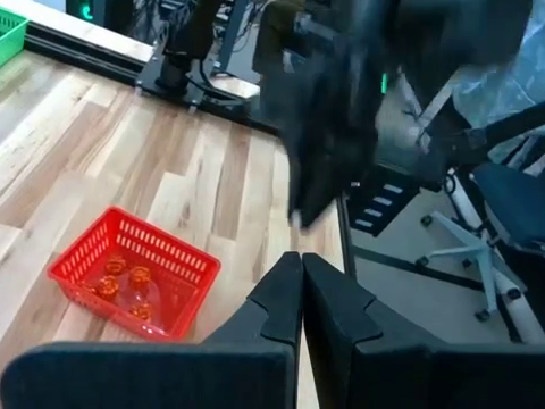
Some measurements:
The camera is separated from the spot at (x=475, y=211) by 2.47 m.
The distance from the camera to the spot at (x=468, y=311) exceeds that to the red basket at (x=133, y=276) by 1.47 m.
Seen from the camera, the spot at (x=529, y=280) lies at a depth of 2.02 m.
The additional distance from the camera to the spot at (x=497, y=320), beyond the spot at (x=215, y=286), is 1.47 m.
